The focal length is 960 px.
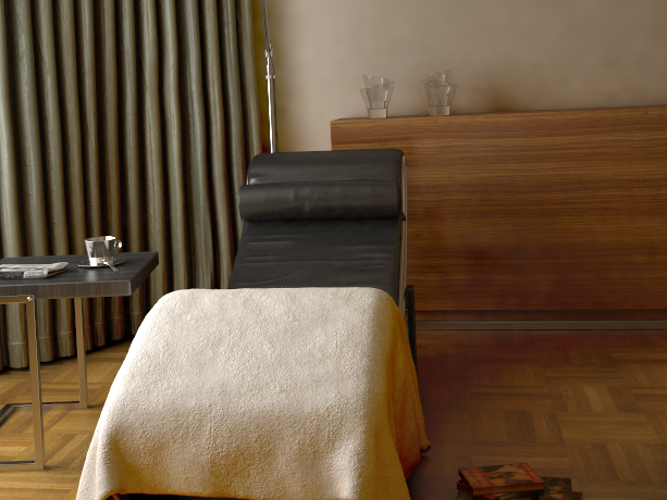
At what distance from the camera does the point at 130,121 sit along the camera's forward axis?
3978mm

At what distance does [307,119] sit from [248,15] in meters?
0.57

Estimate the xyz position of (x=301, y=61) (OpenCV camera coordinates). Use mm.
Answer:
(-147, -884, 4446)

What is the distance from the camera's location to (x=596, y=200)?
13.0ft

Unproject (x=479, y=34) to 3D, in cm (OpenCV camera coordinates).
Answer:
(67, -98, 432)

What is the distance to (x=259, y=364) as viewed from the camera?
219cm

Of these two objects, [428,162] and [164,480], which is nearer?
[164,480]

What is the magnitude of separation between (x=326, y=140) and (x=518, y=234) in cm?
103

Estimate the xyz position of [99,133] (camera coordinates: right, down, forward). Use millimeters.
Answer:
(-975, -484, 3942)

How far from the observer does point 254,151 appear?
4299 millimetres

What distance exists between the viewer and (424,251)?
13.4 feet

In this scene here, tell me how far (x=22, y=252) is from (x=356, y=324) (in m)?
1.93

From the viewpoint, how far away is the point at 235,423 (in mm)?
2072

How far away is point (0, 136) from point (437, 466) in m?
2.05

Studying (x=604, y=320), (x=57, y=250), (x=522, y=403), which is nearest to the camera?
(x=522, y=403)

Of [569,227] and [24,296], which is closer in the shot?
[24,296]

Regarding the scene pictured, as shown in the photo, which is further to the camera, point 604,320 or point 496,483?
point 604,320

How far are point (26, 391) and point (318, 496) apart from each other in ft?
5.88

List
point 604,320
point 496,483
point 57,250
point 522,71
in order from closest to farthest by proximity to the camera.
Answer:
point 496,483 → point 57,250 → point 604,320 → point 522,71

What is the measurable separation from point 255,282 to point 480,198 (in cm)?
123

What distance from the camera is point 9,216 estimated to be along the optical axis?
11.9 feet

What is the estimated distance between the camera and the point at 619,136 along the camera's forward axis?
3898mm

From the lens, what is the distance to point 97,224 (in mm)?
3908
